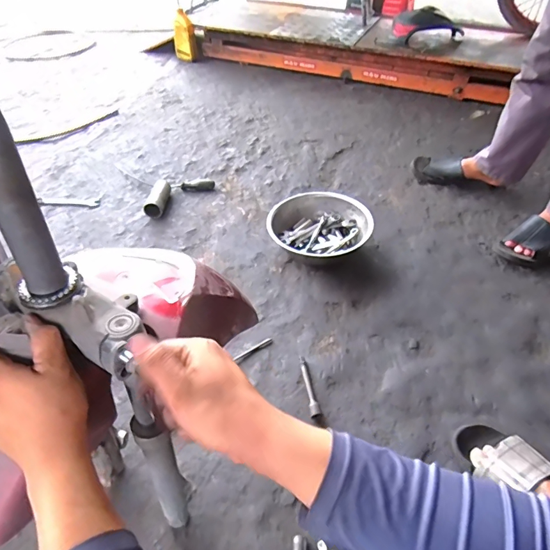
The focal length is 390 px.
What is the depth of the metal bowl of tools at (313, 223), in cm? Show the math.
Edges: (266, 226), (374, 226)
Physical span parallel to the image plane ≈ 29.0 cm
Span in the image = 374 - 266 = 108 px
Distance from the camera = focal length * physical span / span in the image = 390 * 29.0 / 108 = 104.7 cm
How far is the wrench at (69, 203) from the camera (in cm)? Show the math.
Edges: (38, 203), (100, 203)
Physical span parallel to the image plane ≈ 19.1 cm
Span in the image = 100 - 38 = 62 px
Distance from the camera = focal length * physical span / span in the image = 390 * 19.1 / 62 = 120.1 cm
